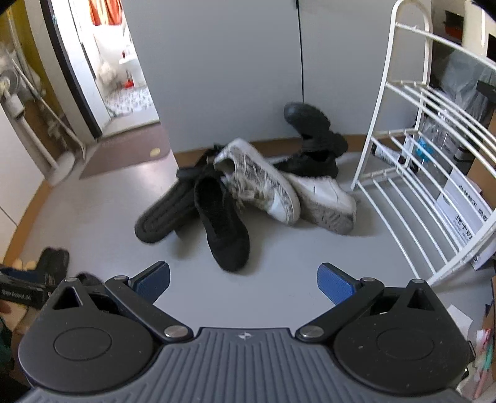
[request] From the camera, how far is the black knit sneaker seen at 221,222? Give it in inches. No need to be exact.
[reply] Estimated at 24 inches.
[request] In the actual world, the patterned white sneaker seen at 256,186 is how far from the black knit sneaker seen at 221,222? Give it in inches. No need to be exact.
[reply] Just about 5 inches.
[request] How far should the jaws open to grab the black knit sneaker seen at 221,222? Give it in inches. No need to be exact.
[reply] roughly 4 inches
